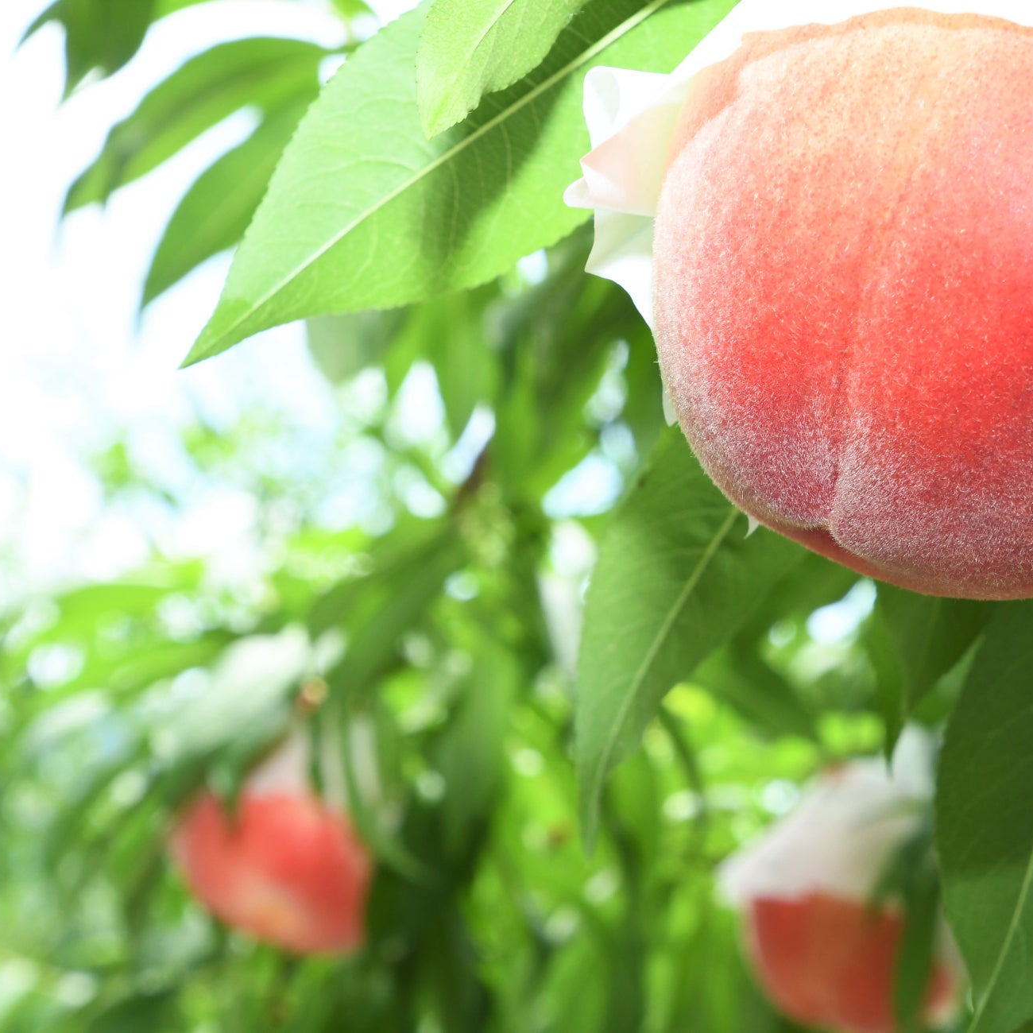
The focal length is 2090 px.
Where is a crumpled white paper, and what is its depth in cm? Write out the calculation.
Pixel: (837, 830)
Edge pixels: (729, 903), (932, 762)
Span in pixels = √((932 − 729)² + (903 − 762)²) = 247 px
Physical span ≈ 8.3 cm
Depth = focal length × physical span ÷ span in pixels = 2090 × 8.3 ÷ 247 = 70.2 cm
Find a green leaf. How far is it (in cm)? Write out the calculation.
Pixel: (663, 606)
Edge pixels: (586, 841), (713, 485)
Span in pixels = √((713 − 586)² + (841 − 485)²) = 378 px
Physical span ≈ 6.7 cm
Depth = focal length × physical span ÷ span in pixels = 2090 × 6.7 ÷ 378 = 37.0 cm
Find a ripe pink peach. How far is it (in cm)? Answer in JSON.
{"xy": [956, 305], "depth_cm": 27.3}
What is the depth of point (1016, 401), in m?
0.27
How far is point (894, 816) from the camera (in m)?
0.70
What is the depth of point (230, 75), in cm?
63.7
